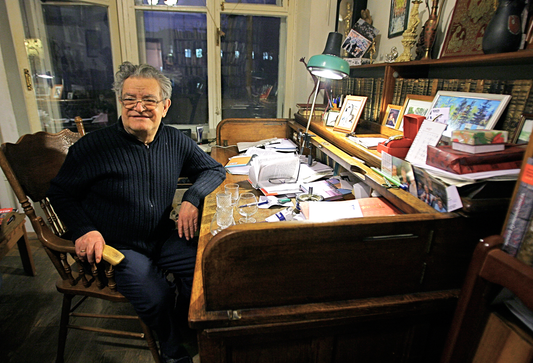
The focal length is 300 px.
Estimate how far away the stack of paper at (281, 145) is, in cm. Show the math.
Opposite edges: (264, 145), (297, 145)
True size ≈ 25.2 cm
Apparent size = 297 - 264 = 33 px
Depth = focal length · true size / apparent size = 300 · 25.2 / 33 = 229.1 cm
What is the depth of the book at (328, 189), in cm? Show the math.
Opposite edges: (300, 187), (351, 192)
True size ≈ 26.5 cm
Apparent size = √((351 - 300)² + (192 - 187)²) = 51 px
Depth = focal length · true size / apparent size = 300 · 26.5 / 51 = 155.9 cm
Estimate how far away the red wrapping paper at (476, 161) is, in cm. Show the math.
Opposite edges: (426, 159), (522, 159)
True size ≈ 27.6 cm
Apparent size = 522 - 426 = 96 px
Depth = focal length · true size / apparent size = 300 · 27.6 / 96 = 86.2 cm
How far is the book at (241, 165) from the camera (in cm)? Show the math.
Opposite edges: (225, 168), (257, 155)
True size ≈ 23.3 cm
Apparent size = √((257 - 225)² + (168 - 155)²) = 35 px
Depth = focal length · true size / apparent size = 300 · 23.3 / 35 = 199.7 cm
